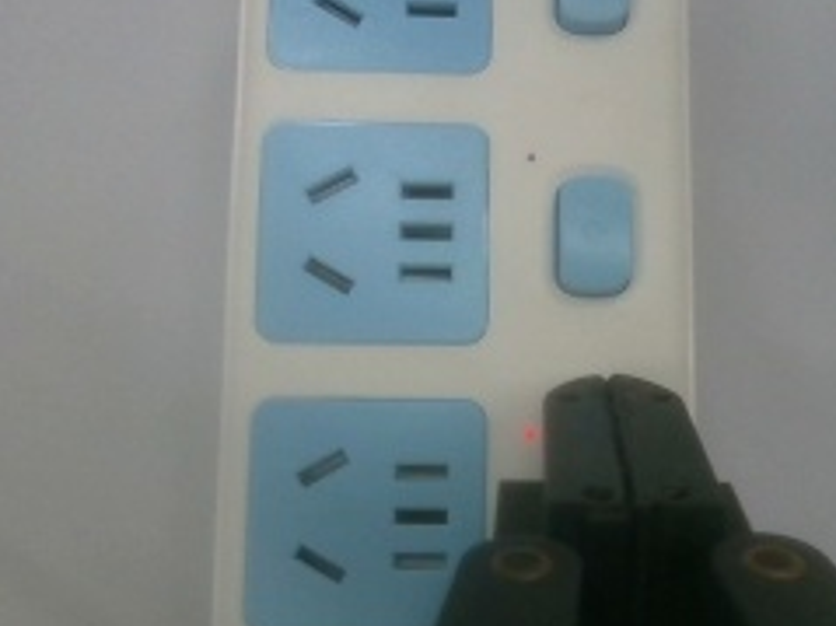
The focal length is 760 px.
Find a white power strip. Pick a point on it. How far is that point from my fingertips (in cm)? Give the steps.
Where the fingertips would meet: pixel (596, 446), depth ≈ 11.2 cm
White power strip: pixel (463, 239), depth ≈ 11.4 cm
Ahead = object depth − fingertip depth = 11.4 − 11.2 = 0.2 cm
Right of the fingertips ≈ -2.0 cm
Down from the fingertips ≈ -3.1 cm
Total distance = √(ahead² + right² + down²) = √(0.2² + (-2.0)² + (-3.1)²) = 3.7 cm
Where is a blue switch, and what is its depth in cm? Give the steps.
Position in the image: (592, 204)
Edges: (594, 176), (594, 295)
Size in pixels = 295 − 176 = 119 px
Actual size ≈ 1.8 cm
Depth = focal length × actual size ÷ size in pixels = 760 × 1.8 ÷ 119 = 11.5 cm
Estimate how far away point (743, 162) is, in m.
0.149
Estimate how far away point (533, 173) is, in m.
0.116
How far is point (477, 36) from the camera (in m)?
0.117
